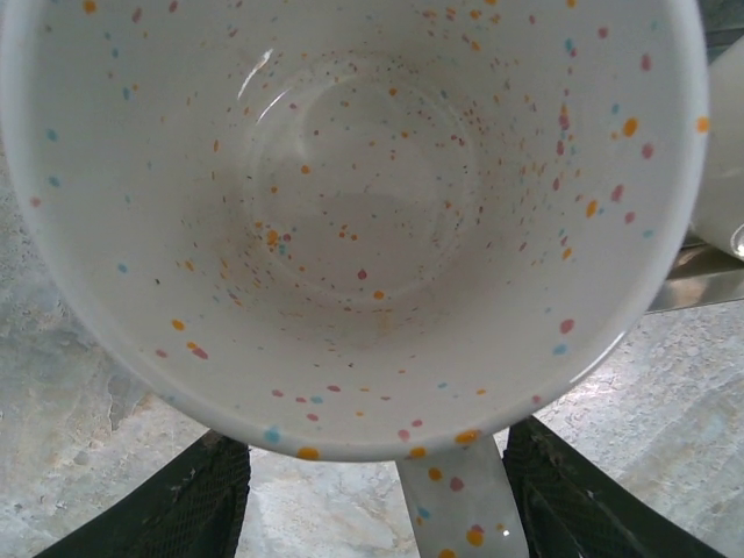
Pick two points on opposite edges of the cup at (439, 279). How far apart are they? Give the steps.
True span: about 7.9 cm
Edge pixels: (56, 279), (662, 279)
Apparent span = 662 - 56 = 606 px
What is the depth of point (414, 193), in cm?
14.4
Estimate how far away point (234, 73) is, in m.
0.11
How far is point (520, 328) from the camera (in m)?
0.08
